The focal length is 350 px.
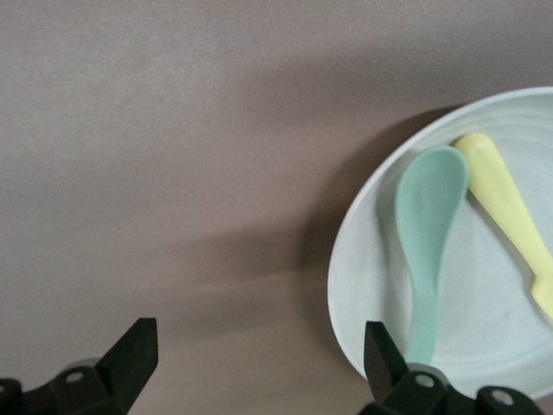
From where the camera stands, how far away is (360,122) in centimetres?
18.4

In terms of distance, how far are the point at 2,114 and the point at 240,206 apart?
127mm

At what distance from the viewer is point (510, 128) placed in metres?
0.186

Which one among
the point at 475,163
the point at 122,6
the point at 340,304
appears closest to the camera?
the point at 122,6

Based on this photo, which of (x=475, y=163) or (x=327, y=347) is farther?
(x=327, y=347)

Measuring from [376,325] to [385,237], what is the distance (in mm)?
75

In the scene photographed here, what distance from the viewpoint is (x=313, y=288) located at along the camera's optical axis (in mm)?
217

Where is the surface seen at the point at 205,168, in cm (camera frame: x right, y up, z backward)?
(-3.8, 2.1, -18.9)

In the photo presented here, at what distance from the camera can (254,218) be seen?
0.200 meters

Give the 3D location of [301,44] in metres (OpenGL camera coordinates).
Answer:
(0.012, 0.080, -0.170)

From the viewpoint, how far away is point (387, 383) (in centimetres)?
11.5

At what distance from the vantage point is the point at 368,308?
0.218 metres

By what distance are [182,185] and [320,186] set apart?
0.076 meters

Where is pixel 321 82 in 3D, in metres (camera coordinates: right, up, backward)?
(0.023, 0.063, -0.177)

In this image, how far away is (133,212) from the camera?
0.197 meters

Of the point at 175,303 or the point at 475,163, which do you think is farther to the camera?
the point at 175,303

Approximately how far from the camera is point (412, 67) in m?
0.176

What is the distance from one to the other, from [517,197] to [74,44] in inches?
9.59

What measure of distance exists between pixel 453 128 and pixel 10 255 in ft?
0.836

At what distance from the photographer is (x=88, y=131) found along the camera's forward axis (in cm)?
18.1

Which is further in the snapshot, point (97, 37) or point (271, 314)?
point (271, 314)

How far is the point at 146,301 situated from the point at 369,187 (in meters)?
0.148

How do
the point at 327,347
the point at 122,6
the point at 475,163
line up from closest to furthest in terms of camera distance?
the point at 122,6, the point at 475,163, the point at 327,347
